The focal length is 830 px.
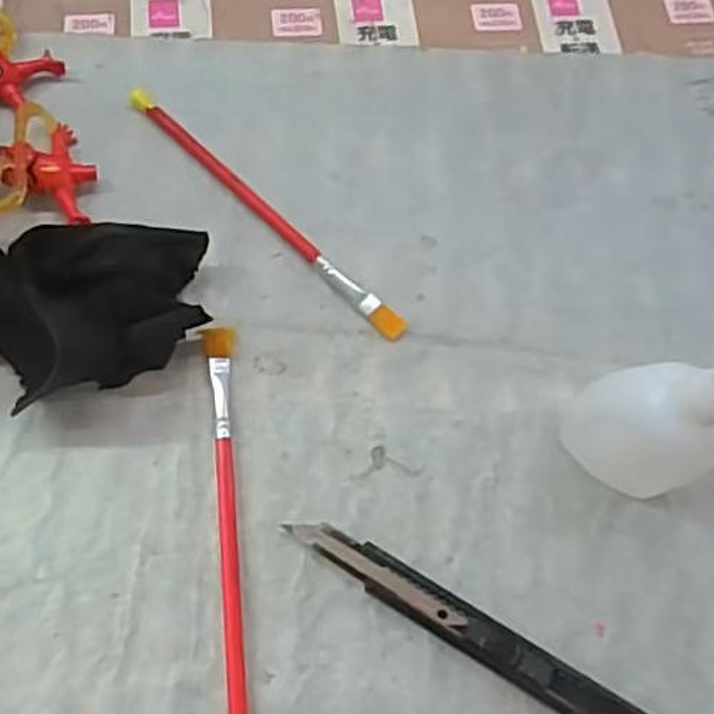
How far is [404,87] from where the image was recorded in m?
0.371

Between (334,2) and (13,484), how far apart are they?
26.0 cm

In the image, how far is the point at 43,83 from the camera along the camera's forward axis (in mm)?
342

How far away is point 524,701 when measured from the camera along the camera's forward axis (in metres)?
0.296

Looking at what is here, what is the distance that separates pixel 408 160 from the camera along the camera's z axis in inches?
14.14

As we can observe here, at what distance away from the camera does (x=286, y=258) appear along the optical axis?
33.6 centimetres

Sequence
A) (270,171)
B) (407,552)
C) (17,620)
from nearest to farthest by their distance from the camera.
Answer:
(17,620) → (407,552) → (270,171)

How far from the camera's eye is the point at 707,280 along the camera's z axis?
0.363 m

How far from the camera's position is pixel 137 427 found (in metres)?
0.305

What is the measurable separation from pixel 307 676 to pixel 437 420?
0.337 ft

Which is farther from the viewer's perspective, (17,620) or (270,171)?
(270,171)

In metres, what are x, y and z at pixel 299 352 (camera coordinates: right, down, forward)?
(-0.023, -0.002, 0.324)

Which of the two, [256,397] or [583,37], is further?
[583,37]

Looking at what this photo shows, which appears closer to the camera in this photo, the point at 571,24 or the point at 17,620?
the point at 17,620

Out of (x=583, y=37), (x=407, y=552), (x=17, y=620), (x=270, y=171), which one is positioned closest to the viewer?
(x=17, y=620)

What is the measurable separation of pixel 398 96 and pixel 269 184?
7.6cm

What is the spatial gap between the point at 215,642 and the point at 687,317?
22.7 centimetres

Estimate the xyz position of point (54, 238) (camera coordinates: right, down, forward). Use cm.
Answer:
(-11.5, -4.5, 30.3)

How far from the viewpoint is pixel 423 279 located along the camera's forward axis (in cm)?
34.1

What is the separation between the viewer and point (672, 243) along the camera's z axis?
36.7 centimetres

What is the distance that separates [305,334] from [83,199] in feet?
0.353

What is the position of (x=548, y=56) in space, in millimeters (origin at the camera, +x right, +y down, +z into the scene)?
(89, -142, 391)

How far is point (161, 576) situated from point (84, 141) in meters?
0.182
